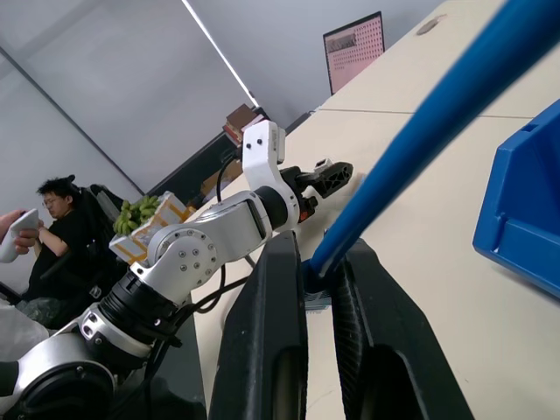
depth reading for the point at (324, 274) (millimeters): 79
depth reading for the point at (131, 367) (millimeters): 291
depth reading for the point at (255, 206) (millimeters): 320
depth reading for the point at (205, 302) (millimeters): 363
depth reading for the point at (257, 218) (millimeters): 323
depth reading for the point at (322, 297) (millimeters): 89
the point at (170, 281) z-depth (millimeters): 287
